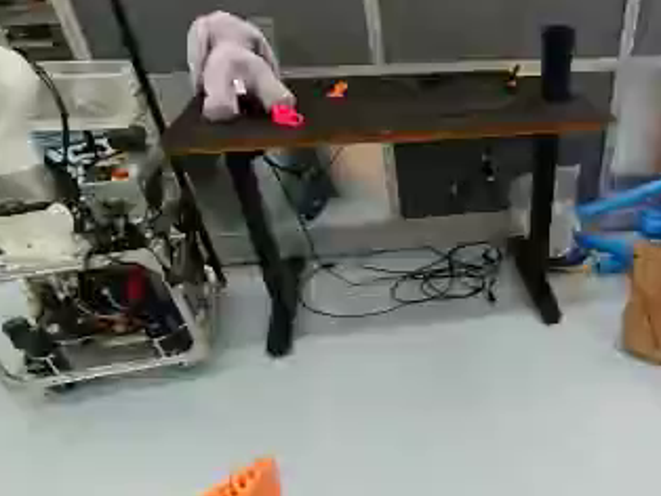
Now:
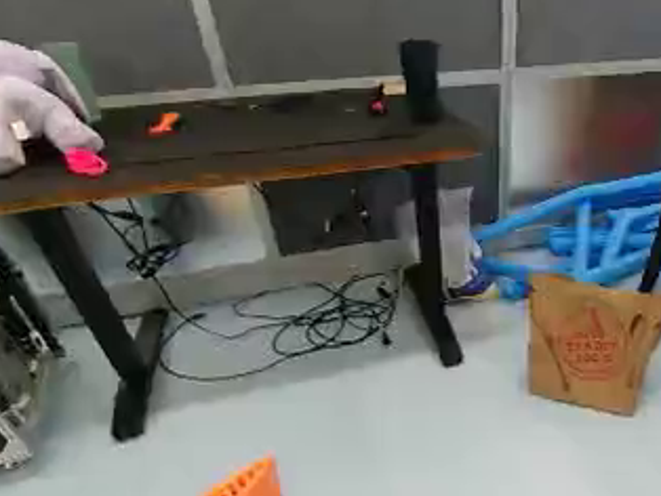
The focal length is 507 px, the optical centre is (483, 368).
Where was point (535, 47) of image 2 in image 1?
[651, 39]
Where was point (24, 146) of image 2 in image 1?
[239, 99]
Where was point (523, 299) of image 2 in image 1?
[618, 270]
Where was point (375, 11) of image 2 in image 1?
[514, 1]
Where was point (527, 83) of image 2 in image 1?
[639, 74]
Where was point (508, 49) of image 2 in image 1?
[626, 40]
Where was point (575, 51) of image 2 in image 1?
out of view
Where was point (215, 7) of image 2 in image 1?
out of view
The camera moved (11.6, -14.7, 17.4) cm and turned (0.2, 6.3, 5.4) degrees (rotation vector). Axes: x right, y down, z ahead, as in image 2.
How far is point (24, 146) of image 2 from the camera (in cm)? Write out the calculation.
In image 1: (239, 99)
Lens distortion: too large to triangulate
Estimated depth ~ 97.6 cm
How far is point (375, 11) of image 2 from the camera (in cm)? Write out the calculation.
In image 1: (514, 1)
Lens distortion: small
Corrected for the turn = (514, 1) rotated by (-0.2, -6.3, -5.4) degrees = (424, 4)
Shift in x = 424 - 375 = 49 px
Pixels from centre = 424 - 483 = -59 px
Depth = (focal length * move right - pixels from centre * move ahead) / shift = (507 * 11.6 - (-59) * 17.4) / 49 = (5881.2 - (-1026.6)) / 49 = 6907.8 / 49 = 141.0 cm
